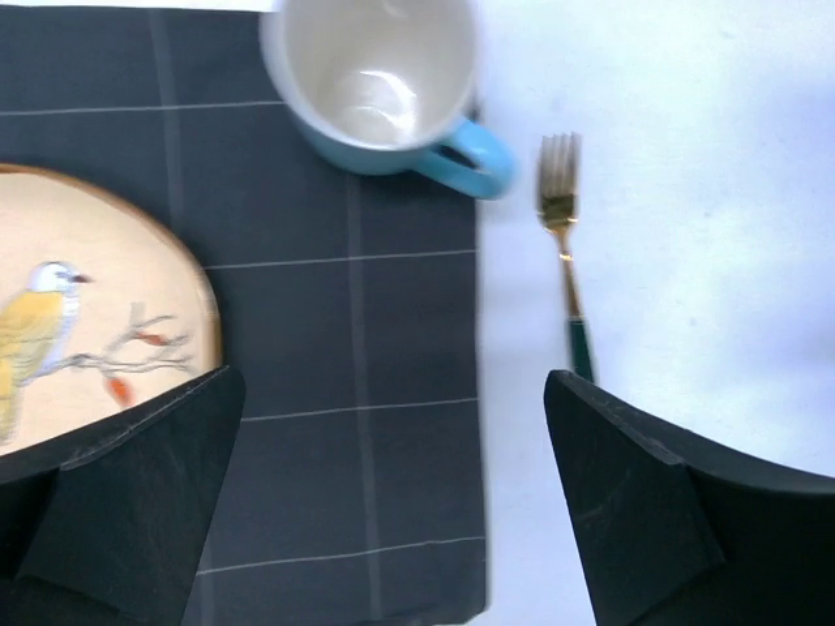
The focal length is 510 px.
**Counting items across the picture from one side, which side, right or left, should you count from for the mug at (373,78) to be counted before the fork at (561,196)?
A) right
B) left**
B) left

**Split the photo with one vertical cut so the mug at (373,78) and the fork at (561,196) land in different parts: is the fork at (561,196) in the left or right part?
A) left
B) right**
B) right

